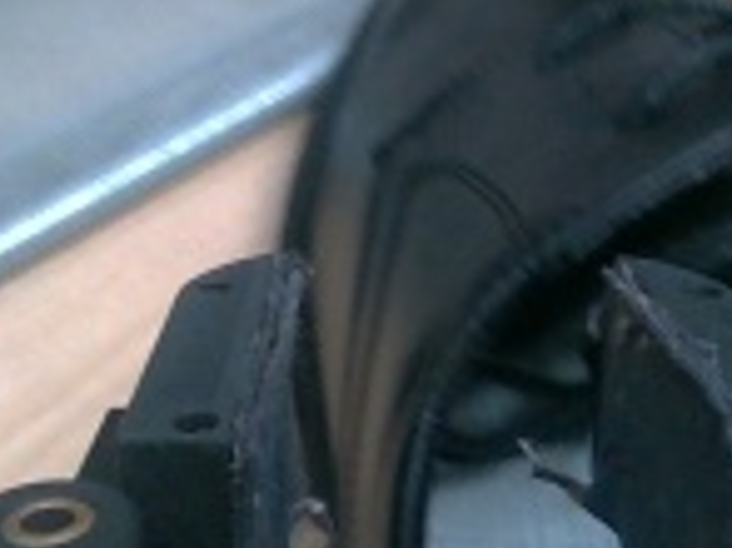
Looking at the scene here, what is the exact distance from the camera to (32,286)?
0.756 feet

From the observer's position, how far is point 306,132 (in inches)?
10.36

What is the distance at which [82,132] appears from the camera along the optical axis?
0.831 ft

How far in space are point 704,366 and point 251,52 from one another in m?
0.210

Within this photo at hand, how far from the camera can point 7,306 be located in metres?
0.227

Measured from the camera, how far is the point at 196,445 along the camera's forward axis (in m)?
0.073

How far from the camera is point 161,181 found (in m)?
0.249

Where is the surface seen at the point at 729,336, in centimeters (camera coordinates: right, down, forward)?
(2.9, 0.5, 8.6)

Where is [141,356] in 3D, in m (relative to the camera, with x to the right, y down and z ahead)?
(-0.046, 0.017, 0.222)

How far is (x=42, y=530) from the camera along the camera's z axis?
0.069m

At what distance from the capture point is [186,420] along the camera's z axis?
7.7cm

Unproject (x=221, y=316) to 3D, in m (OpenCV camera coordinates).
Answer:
(-0.012, 0.004, 0.092)

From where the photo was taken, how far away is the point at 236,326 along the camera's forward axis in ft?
0.297

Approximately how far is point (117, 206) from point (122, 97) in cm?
3.3
